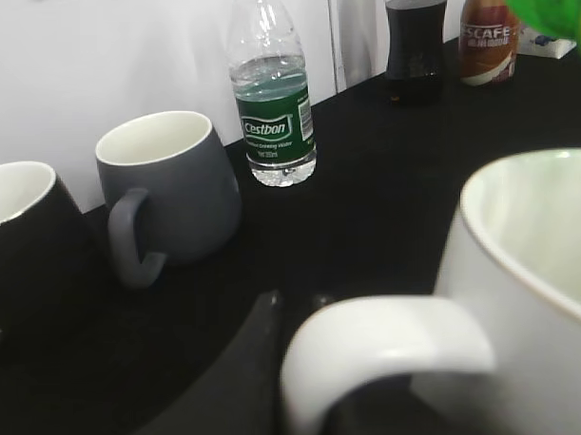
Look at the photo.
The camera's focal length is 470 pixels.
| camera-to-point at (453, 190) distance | 334mm |
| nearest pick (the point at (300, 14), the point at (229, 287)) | the point at (229, 287) |
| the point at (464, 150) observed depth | 375mm |
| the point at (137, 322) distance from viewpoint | 274mm |
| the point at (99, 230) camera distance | 357mm |
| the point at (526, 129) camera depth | 387mm |
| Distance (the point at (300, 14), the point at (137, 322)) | 321mm |
